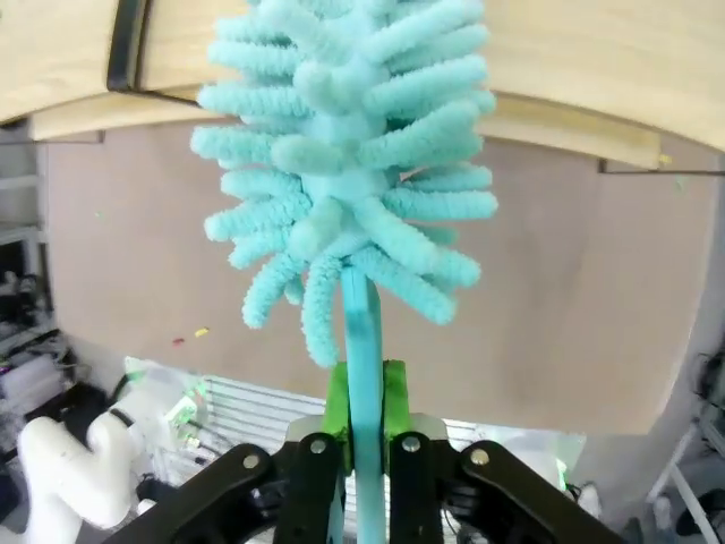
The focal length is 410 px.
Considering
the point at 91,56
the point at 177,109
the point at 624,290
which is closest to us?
the point at 91,56

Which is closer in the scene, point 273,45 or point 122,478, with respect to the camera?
point 273,45

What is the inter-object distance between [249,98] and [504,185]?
0.463 metres

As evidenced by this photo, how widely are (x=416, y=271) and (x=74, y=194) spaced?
2.637 ft

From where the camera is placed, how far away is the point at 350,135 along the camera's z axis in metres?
0.095

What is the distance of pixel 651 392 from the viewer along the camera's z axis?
0.523 m

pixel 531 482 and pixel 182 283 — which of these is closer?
pixel 531 482

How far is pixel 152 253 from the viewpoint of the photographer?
2.081 feet

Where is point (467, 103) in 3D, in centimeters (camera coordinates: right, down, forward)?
(2.5, -4.3, 9.1)

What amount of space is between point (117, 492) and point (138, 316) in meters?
0.330

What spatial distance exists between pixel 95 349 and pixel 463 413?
6.916 feet

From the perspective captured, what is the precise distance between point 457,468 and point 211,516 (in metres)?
0.062

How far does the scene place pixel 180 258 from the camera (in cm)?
62.5

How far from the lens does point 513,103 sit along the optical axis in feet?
1.087

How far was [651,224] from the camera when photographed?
46.8 centimetres

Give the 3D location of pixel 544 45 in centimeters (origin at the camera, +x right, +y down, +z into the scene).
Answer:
(9.0, -11.5, 16.6)

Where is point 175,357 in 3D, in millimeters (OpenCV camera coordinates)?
(-338, 141, 678)

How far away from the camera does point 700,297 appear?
473 millimetres

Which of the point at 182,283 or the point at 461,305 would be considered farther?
the point at 182,283

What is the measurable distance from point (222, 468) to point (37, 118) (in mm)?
638

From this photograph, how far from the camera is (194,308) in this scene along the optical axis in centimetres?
64.3

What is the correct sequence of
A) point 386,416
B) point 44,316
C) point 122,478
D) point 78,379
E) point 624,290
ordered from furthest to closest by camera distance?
point 78,379
point 44,316
point 122,478
point 624,290
point 386,416

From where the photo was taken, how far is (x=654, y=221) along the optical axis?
0.466m
